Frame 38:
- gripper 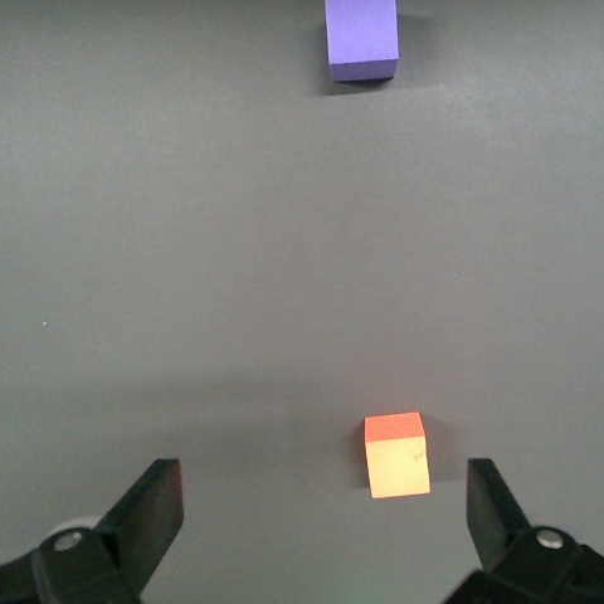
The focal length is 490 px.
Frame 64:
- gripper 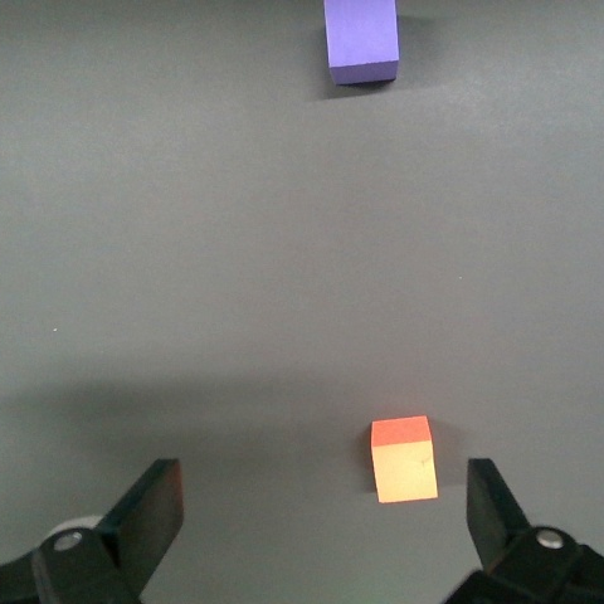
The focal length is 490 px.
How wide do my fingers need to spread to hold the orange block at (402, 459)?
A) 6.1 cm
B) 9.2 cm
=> A) 6.1 cm
